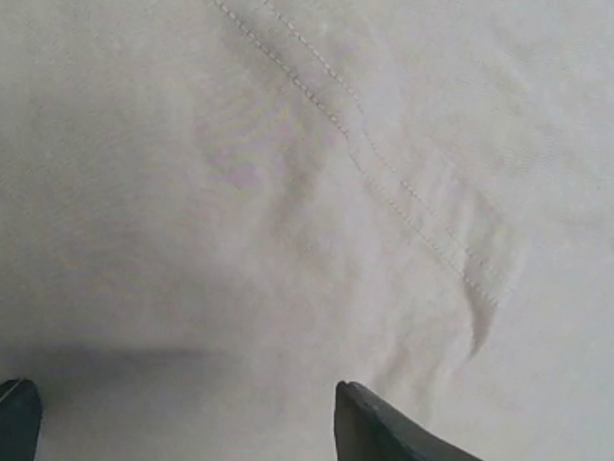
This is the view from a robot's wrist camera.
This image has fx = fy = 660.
how far do the fingers have to go forward to get to the tan cloth @ (186,151)
Use centimeters. Leave out the unit. 4.6
teleop check: sideways distance from claw to the tan cloth @ (186,151) in centimeters? 0.1 right
